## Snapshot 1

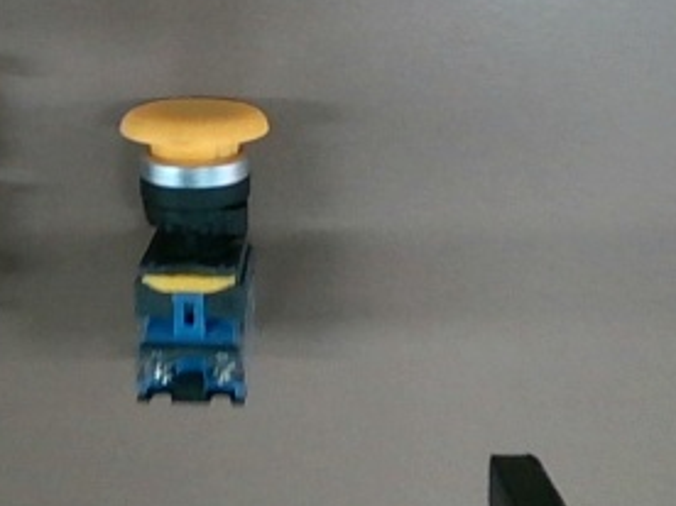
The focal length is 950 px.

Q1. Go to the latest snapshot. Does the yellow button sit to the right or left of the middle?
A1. Left.

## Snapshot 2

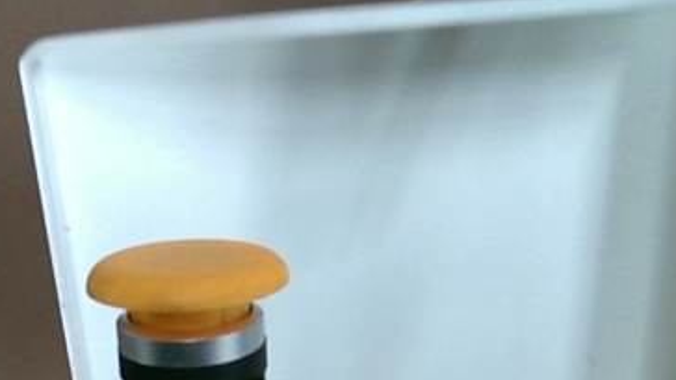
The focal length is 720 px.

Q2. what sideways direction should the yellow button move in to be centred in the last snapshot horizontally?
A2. Right.

